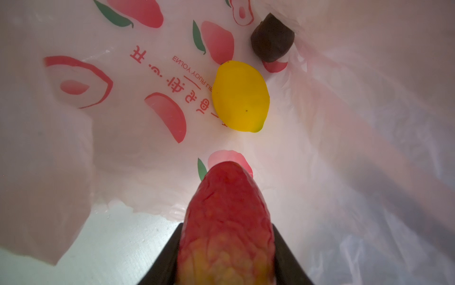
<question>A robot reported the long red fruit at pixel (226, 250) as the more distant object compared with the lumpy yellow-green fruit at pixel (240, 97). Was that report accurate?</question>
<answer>no</answer>
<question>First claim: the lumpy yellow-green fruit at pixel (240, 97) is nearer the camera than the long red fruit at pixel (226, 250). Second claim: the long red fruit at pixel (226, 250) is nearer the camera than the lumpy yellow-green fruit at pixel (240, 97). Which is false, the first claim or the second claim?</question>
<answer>the first claim</answer>
